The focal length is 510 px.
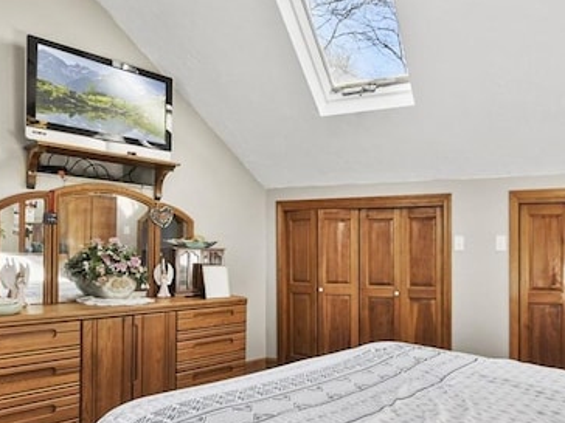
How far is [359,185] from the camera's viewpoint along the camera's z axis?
176 inches

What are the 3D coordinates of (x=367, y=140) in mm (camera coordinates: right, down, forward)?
(680, -561, 4042)

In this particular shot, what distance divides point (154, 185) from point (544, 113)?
286cm

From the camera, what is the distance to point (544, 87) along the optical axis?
3104 millimetres

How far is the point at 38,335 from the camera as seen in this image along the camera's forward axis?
2.90m

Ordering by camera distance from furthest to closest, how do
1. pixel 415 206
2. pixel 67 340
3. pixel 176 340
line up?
pixel 415 206, pixel 176 340, pixel 67 340

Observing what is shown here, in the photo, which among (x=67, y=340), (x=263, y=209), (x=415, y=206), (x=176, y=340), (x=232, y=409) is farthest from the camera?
(x=263, y=209)

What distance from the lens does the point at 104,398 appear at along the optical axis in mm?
3140

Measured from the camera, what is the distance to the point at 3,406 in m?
2.77

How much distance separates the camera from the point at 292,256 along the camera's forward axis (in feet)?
15.8

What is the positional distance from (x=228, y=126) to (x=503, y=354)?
2.91 metres

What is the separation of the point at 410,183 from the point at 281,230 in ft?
4.37

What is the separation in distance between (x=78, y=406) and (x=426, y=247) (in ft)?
8.97

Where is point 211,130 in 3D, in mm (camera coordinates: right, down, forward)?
(-586, -684, 4586)

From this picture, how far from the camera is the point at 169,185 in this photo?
4217 mm

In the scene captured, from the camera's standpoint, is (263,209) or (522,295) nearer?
(522,295)

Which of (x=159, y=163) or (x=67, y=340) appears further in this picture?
(x=159, y=163)

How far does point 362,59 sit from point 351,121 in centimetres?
46

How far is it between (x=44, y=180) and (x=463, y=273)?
3068 millimetres

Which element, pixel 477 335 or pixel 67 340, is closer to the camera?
pixel 67 340

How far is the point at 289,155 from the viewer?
14.8 feet

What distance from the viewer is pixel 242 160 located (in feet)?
15.7

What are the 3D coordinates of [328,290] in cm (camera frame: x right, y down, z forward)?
(42, 72, 458)
